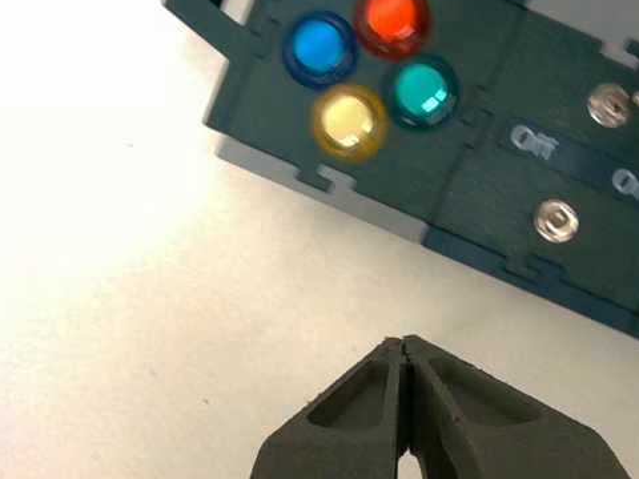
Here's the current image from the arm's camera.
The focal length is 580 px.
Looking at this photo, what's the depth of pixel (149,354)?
14.4 in
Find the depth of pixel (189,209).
14.0 in
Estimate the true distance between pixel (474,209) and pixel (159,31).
8.7 in
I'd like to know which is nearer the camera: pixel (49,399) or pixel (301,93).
pixel (301,93)
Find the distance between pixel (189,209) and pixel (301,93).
5.1 in
